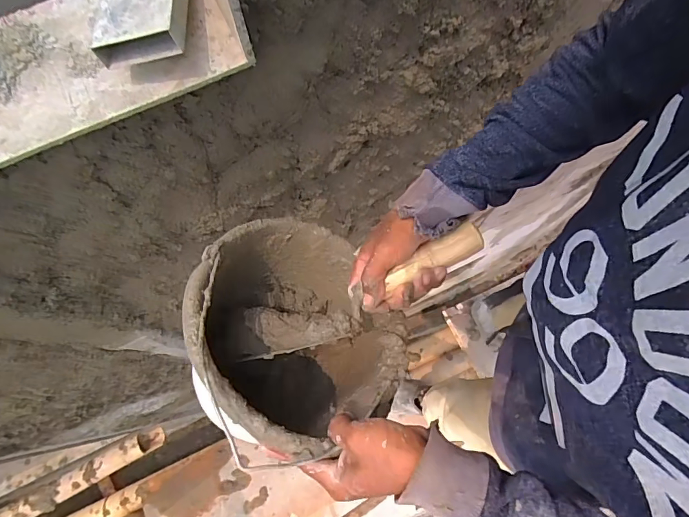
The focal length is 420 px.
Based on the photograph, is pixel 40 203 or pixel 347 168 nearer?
pixel 40 203

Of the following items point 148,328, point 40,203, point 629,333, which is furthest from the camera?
point 148,328

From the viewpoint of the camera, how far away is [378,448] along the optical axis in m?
0.327

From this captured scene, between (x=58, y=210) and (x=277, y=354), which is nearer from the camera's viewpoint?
(x=277, y=354)

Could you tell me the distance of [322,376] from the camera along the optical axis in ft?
1.736

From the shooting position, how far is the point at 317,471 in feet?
1.122

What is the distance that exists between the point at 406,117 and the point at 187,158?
1.194 feet

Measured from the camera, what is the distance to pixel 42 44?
0.430m

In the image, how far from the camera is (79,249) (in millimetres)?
647

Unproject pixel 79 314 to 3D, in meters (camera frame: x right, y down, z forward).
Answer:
(-0.506, 0.107, 0.807)

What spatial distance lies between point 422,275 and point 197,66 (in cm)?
31.1

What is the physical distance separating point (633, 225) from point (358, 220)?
2.784 ft

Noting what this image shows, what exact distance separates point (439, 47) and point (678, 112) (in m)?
0.404

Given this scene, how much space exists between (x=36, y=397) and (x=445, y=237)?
4.192ft

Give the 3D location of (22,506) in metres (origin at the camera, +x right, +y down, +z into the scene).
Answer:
(-0.887, 0.682, 1.165)

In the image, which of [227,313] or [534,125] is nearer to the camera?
[534,125]

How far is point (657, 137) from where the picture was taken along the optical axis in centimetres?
27.0

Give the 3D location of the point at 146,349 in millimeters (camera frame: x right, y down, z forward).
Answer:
(-567, 262, 1214)

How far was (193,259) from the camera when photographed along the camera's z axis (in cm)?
85.8

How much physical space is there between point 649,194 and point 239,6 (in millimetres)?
352

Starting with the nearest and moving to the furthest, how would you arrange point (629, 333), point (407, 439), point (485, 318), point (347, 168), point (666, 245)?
point (666, 245) < point (629, 333) < point (407, 439) < point (347, 168) < point (485, 318)

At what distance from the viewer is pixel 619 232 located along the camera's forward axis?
26.8cm

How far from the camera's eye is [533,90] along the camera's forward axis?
0.381 metres
